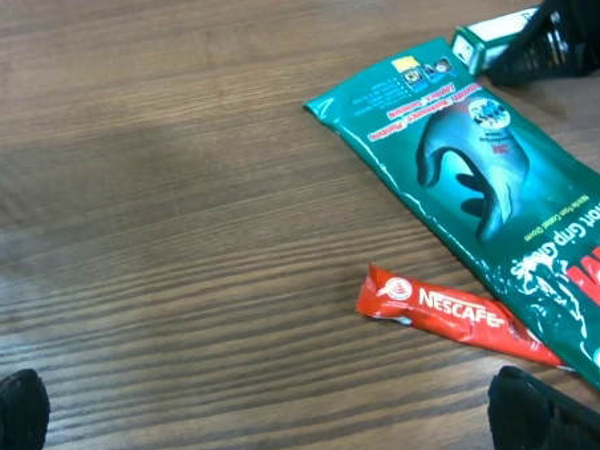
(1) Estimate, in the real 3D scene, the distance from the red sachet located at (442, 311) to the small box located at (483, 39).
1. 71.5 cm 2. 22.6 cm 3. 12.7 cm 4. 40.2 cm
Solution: 2.
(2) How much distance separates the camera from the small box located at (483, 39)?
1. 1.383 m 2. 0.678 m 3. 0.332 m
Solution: 3.
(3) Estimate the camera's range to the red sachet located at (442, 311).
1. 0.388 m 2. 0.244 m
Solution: 2.
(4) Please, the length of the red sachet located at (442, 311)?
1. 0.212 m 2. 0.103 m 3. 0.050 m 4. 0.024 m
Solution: 2.
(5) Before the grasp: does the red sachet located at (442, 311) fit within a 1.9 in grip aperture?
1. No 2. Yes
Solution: 2.
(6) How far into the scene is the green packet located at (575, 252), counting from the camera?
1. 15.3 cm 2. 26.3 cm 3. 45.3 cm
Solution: 2.
